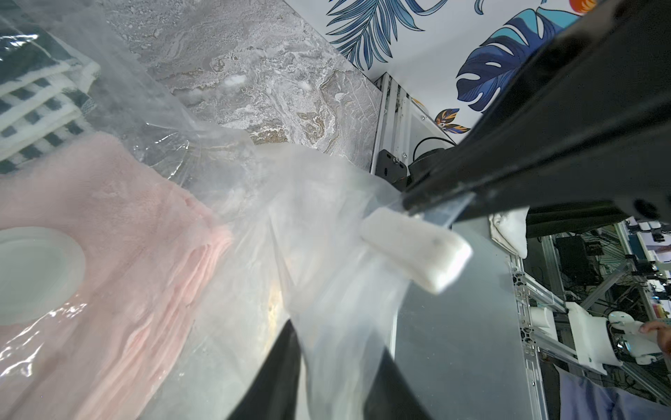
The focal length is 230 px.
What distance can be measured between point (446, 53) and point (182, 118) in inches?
19.41

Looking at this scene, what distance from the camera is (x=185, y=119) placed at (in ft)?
0.843

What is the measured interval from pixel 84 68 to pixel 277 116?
19.1 cm

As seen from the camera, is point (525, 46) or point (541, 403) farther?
point (541, 403)

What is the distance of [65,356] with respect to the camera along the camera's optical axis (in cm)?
16.6

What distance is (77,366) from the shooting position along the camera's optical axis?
0.168 m

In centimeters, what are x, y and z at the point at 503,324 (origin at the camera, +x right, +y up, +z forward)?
(38.1, -25.9, 51.8)

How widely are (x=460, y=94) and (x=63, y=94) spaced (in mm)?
641

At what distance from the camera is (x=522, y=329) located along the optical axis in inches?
22.09

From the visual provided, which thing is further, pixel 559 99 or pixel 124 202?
pixel 124 202

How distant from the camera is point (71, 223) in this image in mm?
186

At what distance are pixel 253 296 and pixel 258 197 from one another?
0.337ft

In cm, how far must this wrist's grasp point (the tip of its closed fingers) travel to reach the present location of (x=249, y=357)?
18.3

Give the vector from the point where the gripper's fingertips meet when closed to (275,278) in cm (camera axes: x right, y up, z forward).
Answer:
(-6.3, -3.3, 17.0)

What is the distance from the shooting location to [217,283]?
0.232 metres

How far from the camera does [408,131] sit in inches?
20.23

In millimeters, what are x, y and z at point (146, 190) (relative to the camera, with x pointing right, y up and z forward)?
(-173, 8, 220)

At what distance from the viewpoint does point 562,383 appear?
647mm

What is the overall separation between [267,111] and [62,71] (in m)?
0.191

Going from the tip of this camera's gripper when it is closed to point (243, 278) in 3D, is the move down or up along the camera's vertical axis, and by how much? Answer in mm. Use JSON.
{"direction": "down", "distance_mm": 28}

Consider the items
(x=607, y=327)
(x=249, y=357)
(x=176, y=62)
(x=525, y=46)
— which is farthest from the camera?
(x=607, y=327)

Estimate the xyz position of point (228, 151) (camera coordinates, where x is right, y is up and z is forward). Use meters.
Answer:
(-0.120, 0.052, 0.274)

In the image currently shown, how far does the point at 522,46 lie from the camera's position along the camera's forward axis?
1.409 ft

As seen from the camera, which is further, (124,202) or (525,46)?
(525,46)

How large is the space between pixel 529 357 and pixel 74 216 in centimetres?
82.4

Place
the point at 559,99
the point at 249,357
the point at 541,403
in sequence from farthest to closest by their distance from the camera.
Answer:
the point at 541,403, the point at 249,357, the point at 559,99

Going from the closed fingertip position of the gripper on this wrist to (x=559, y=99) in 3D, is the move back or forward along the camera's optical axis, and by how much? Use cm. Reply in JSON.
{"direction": "back", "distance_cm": 4.6}
